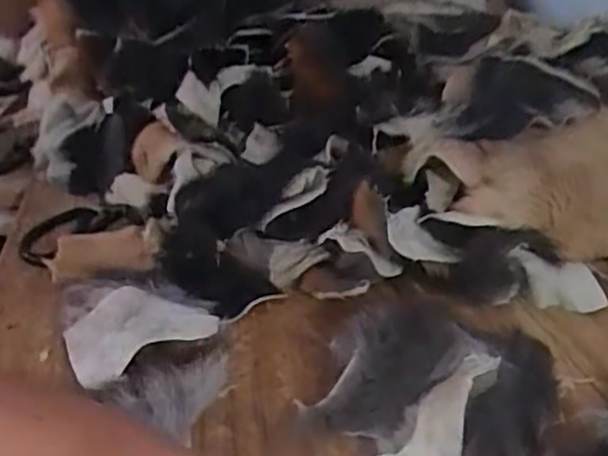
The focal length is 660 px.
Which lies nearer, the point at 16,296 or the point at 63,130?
the point at 16,296

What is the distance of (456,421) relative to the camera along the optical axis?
0.37 meters

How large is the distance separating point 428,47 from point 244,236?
12.70 inches

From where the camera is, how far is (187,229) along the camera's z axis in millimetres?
541

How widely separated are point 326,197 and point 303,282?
0.07 metres

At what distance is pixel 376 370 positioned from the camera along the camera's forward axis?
41.7 cm

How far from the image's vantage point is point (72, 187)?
0.73 meters

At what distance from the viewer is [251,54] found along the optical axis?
812 mm

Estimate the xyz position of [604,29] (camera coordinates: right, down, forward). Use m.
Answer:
(0.325, -0.215, 0.696)

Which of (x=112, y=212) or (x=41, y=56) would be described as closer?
(x=112, y=212)

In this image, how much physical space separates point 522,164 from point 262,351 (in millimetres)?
252

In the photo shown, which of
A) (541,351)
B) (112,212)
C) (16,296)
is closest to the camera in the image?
(541,351)

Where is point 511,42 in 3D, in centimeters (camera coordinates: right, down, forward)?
(22.8, -20.4, 71.1)

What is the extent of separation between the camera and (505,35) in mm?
721

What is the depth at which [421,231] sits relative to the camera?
53.0 centimetres

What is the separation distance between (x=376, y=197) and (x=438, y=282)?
83 mm

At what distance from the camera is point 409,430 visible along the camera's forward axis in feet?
1.25

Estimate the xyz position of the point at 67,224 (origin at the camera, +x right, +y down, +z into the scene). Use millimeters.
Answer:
(-227, -4, 650)

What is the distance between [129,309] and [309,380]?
0.13 m

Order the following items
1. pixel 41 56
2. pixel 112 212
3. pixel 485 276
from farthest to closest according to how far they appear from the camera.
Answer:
1. pixel 41 56
2. pixel 112 212
3. pixel 485 276

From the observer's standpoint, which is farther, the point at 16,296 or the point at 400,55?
the point at 400,55

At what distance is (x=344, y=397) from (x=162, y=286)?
0.16m

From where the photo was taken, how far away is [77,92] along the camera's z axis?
2.765 feet
